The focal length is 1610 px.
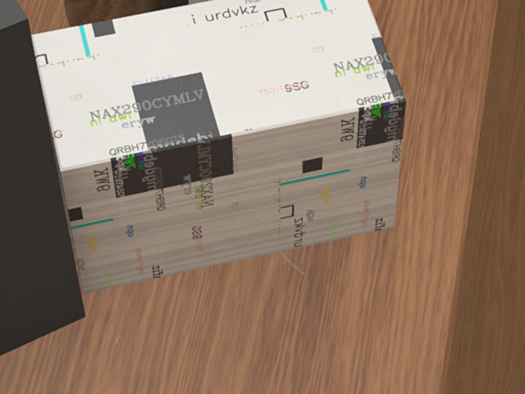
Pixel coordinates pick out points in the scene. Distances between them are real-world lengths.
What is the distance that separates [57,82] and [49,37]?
0.86 inches

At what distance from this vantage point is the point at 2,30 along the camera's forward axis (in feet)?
1.555

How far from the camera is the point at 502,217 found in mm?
1588

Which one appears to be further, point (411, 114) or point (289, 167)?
point (411, 114)

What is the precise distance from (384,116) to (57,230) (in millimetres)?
123

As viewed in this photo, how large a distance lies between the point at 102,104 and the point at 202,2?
0.075 metres

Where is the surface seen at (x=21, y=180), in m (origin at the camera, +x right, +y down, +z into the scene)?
(-0.080, -0.005, 0.532)

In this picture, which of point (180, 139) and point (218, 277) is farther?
point (218, 277)

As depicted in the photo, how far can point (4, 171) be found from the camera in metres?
0.524

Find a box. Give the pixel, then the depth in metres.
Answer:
(220, 133), 0.562 metres

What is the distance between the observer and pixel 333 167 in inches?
23.31

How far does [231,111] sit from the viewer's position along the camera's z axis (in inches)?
22.36

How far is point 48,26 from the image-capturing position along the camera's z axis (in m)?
0.700

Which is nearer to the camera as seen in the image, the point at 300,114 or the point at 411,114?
the point at 300,114

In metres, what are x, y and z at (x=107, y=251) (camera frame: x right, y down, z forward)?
(-0.058, 0.020, 0.600)

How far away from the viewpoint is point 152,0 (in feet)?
2.227

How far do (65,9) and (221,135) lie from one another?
0.165 m

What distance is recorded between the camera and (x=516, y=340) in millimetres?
1507
